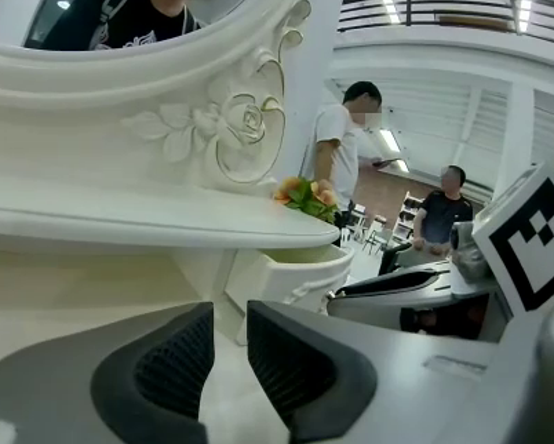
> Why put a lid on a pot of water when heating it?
It boils faster
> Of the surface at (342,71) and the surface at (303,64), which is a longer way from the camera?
surface at (342,71)
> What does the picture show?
A black two-jaw gripper is in front of an ornate white dresser with an open drawer, with two people standing in the background.
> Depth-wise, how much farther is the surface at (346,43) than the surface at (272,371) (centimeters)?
206.7
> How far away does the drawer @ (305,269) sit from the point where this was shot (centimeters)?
16.4
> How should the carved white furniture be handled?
Gently, to avoid chipping it
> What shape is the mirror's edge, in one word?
Curved
